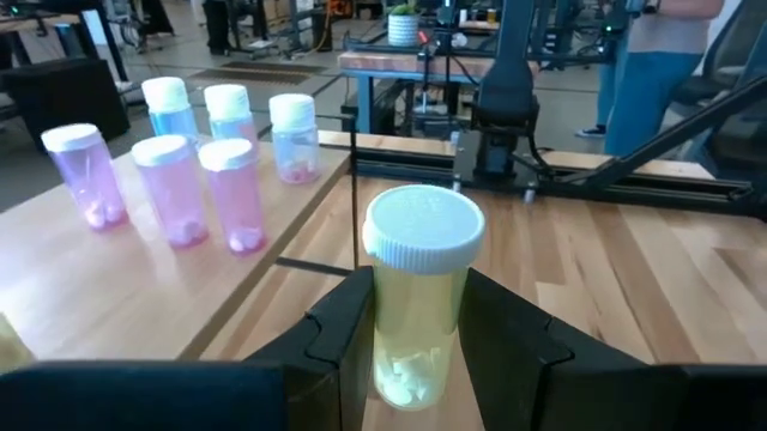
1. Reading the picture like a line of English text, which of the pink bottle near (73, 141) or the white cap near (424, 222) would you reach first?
The pink bottle
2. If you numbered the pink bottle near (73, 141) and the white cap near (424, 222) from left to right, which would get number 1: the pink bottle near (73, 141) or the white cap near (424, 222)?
The pink bottle
